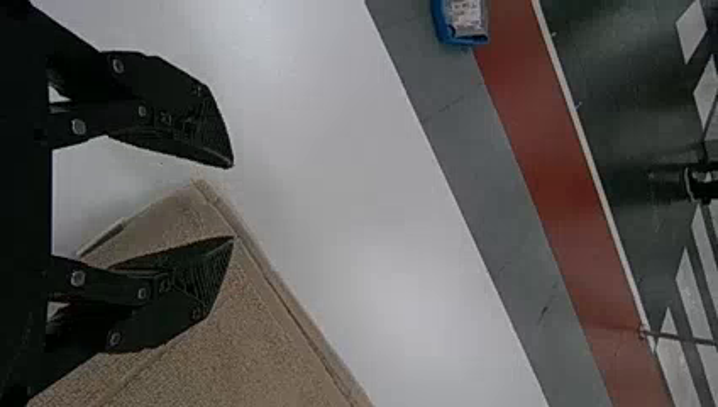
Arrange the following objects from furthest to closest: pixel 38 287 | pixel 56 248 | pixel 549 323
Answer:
pixel 549 323 > pixel 56 248 > pixel 38 287

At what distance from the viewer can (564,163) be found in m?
2.349

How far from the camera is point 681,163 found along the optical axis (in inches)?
160.83

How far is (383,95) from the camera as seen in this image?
0.337 metres

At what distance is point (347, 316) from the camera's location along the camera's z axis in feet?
0.951

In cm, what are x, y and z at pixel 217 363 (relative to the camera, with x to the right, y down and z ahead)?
(-8.7, 10.0, 22.5)

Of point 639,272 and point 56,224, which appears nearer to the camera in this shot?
point 56,224

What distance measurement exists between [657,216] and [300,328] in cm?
418.1

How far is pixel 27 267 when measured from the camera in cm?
9.3

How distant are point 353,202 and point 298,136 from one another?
0.227 ft

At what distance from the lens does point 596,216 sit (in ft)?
8.393

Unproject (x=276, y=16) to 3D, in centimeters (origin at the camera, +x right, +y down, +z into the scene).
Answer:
(-6.3, -14.2, 27.8)

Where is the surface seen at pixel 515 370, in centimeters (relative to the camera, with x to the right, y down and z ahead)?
(18.0, 19.4, 41.9)

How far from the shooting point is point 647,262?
306.7 centimetres

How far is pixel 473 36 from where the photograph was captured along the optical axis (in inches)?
68.74

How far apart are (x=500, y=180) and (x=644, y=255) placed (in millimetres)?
2121

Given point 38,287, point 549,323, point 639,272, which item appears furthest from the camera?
point 639,272

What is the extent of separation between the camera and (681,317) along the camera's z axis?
11.262 feet

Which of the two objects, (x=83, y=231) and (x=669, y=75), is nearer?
(x=83, y=231)

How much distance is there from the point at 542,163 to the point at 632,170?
1552 millimetres

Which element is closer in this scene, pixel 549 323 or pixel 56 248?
pixel 56 248

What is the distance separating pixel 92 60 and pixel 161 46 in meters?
0.133

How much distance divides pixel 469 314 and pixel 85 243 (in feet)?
1.095
